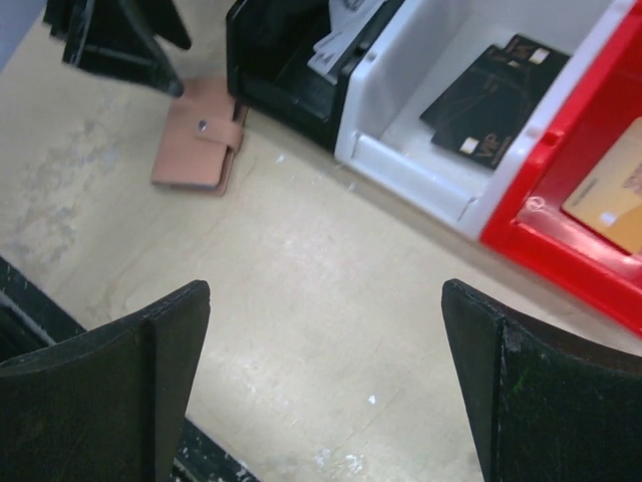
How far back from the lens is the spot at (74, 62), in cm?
28.8 cm
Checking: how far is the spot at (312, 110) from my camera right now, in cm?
30.0 cm
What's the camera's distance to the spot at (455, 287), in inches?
5.3 in
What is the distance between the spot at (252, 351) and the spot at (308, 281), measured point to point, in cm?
7.3 cm
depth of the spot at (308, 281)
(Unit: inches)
12.5 in
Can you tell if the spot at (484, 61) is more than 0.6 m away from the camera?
No
